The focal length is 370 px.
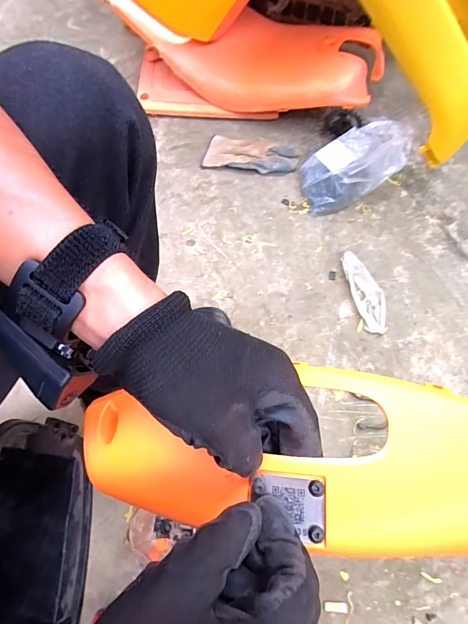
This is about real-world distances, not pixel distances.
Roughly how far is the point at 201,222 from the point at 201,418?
632 millimetres

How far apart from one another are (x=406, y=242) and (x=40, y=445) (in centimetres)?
71.9

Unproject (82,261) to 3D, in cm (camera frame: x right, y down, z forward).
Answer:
(-7.3, -2.4, 17.7)

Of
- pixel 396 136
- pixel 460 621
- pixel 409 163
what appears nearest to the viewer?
pixel 460 621

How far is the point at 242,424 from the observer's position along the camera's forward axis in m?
0.179

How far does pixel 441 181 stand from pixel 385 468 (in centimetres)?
76.5

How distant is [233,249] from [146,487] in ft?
1.796

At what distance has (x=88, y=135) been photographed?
9.16 inches

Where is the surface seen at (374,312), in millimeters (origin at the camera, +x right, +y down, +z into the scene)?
(257, 1, 670)

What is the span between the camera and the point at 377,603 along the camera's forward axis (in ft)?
1.639

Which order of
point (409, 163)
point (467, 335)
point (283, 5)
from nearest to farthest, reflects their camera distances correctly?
point (467, 335)
point (409, 163)
point (283, 5)

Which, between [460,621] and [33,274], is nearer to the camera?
[33,274]

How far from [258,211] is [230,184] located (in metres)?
0.089

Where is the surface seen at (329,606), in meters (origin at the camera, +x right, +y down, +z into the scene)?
(0.131, 0.405, 0.496)

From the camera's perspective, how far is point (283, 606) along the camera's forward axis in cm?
15.7

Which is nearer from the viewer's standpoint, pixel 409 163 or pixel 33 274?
pixel 33 274

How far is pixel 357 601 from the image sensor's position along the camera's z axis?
50.0 cm

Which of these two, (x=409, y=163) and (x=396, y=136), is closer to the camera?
(x=396, y=136)

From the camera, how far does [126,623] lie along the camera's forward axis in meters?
0.145

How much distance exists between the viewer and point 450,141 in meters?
0.749

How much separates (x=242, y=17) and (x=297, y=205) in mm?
489

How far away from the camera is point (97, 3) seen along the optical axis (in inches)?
39.52

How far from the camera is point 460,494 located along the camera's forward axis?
0.705 feet
